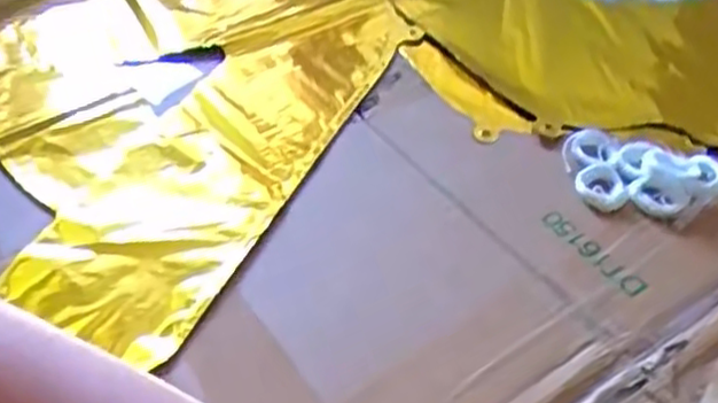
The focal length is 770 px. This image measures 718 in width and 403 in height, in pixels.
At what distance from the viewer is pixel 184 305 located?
1.238 feet

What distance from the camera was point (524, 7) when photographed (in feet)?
1.903

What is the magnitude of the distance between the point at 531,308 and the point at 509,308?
0.034 ft

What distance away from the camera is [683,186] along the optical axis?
437 millimetres

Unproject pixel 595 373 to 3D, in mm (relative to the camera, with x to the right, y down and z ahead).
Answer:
(108, 79, 362)

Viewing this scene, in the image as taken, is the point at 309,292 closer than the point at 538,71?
Yes

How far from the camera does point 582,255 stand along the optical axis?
0.412 m

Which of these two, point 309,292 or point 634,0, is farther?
point 634,0

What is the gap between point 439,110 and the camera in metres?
0.490

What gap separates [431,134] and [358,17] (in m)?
0.134

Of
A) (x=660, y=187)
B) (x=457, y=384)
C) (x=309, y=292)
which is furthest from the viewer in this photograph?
(x=660, y=187)

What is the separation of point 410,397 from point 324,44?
0.283 m

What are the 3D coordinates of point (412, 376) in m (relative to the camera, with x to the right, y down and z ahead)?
(0.025, 0.081, 0.362)

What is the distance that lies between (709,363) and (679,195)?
0.341 ft

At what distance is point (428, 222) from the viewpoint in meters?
0.420

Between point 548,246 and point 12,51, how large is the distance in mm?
398

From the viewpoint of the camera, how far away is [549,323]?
1.242 ft

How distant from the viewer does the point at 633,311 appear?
0.386 metres

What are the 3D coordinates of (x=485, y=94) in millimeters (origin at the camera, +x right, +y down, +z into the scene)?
(82, -69, 508)

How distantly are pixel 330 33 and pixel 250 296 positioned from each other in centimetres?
23.9

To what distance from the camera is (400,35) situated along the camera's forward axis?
1.794ft

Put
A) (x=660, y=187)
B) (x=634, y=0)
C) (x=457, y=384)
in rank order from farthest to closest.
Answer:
(x=634, y=0), (x=660, y=187), (x=457, y=384)

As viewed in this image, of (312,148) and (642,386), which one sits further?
(312,148)
